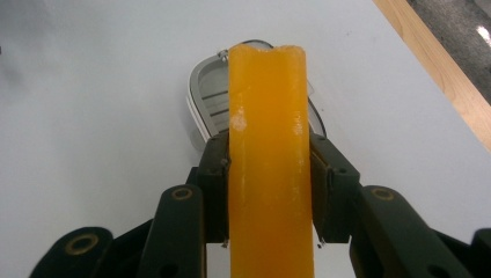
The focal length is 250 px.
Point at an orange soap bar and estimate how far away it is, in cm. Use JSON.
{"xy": [270, 207], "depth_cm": 8.5}
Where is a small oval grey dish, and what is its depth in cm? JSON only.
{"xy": [206, 99], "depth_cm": 20.3}
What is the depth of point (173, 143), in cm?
23.9
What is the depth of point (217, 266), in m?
0.212
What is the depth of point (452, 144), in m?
0.251
